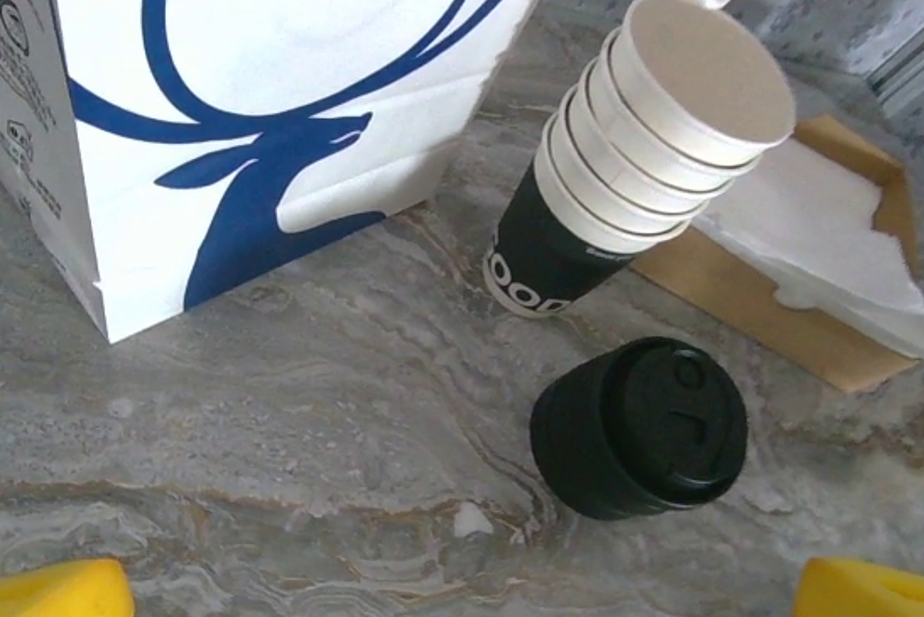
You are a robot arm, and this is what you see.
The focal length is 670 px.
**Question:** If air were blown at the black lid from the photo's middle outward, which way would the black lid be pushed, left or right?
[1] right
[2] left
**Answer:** 1

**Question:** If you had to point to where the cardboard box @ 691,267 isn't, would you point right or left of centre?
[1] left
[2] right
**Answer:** 1

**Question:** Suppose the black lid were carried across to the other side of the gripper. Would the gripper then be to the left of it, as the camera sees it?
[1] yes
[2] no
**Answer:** 2

